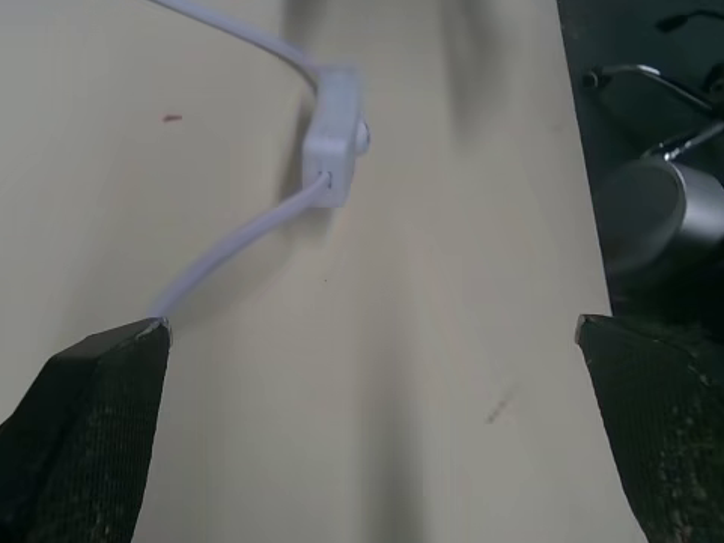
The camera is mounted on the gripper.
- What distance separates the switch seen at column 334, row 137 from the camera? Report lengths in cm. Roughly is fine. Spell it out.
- Eighteen centimetres.
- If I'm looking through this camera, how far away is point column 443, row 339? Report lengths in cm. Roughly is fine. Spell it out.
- Nineteen centimetres.
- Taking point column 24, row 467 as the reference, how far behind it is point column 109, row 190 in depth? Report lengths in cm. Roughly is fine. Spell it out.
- Fourteen centimetres.
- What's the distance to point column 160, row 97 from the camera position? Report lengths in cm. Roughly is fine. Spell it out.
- Twenty-two centimetres.
